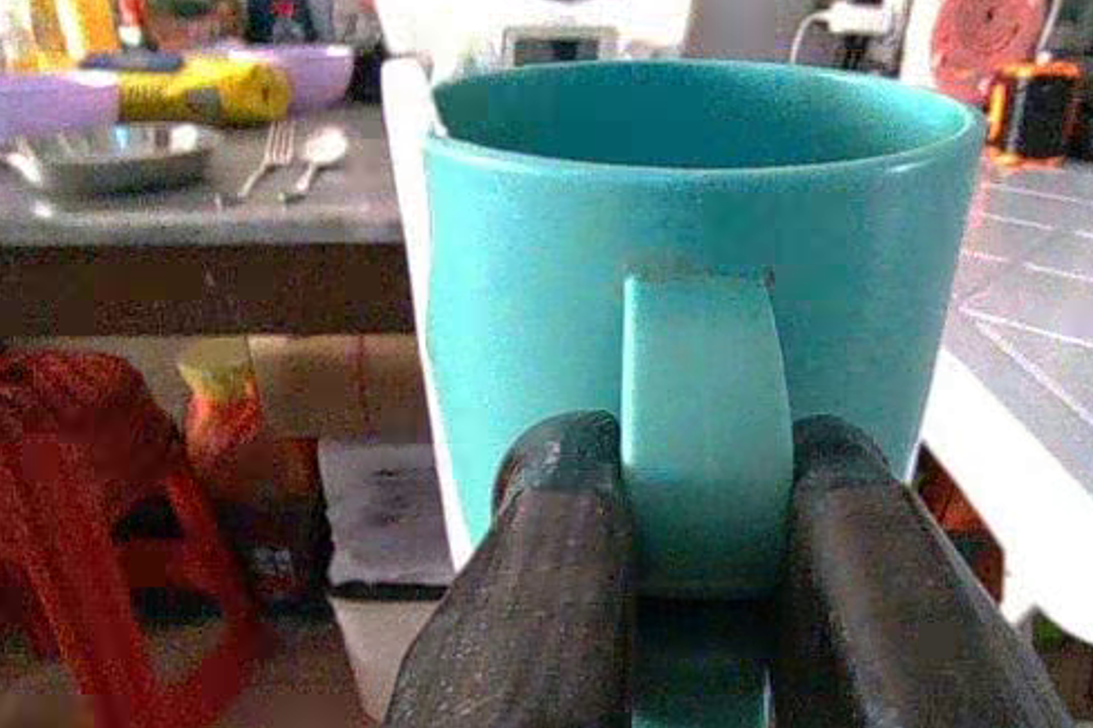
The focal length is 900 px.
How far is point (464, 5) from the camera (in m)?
0.958
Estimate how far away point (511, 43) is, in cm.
94.5
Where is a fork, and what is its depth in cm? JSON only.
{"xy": [281, 135], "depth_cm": 87.8}
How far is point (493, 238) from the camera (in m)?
0.101
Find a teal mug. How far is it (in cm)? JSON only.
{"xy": [704, 252], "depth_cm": 9.3}
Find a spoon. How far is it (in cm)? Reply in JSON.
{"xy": [325, 146], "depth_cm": 78.6}
